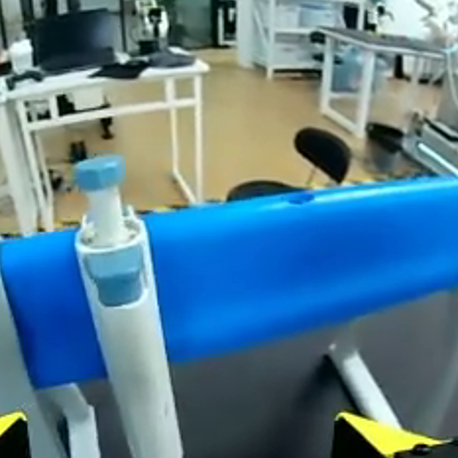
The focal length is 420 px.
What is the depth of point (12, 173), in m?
1.619
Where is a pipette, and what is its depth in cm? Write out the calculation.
Location: (122, 346)
Endpoints: (102, 351), (164, 341)
Span in the image = sqrt((164 - 102)^2 + (351 - 341)^2) = 63 px
Actual span: about 2.3 cm
Depth = focal length * actual span / span in the image = 420 * 2.3 / 63 = 15.3 cm
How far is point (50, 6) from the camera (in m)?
2.297
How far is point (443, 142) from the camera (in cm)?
210.9
